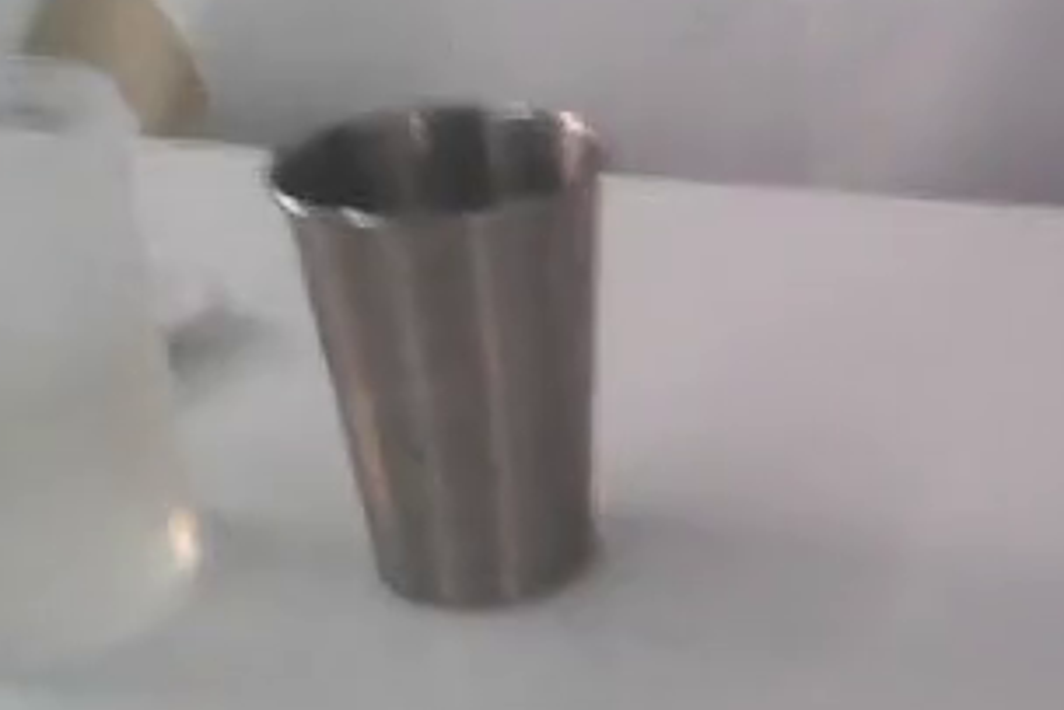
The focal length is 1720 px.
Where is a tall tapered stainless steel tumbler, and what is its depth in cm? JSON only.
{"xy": [484, 215], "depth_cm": 39.4}
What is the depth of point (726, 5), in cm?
78.2
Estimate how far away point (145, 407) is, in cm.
45.2
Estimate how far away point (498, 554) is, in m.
0.461
